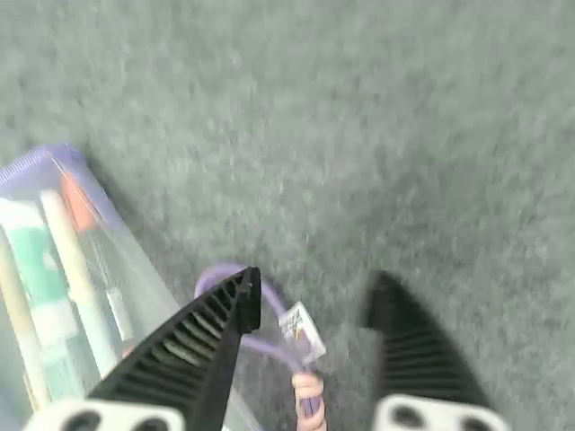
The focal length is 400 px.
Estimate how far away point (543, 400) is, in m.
0.23
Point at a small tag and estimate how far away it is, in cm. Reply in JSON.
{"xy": [298, 328], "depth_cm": 23.6}
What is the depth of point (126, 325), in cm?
23.6
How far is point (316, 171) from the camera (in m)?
0.26
